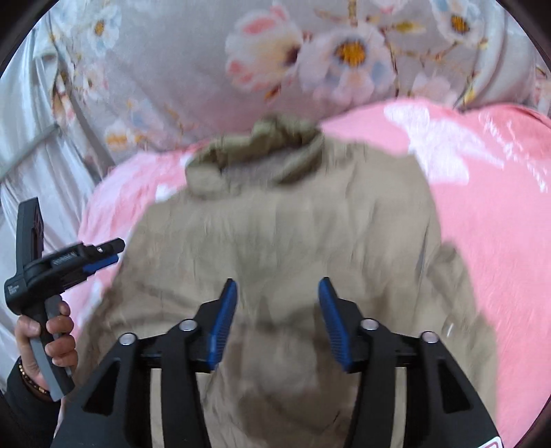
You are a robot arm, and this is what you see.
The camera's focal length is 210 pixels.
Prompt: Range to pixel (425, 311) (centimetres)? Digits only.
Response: 11.7

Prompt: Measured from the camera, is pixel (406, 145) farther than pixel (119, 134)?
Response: Nope

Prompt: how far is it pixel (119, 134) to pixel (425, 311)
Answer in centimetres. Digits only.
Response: 87.0

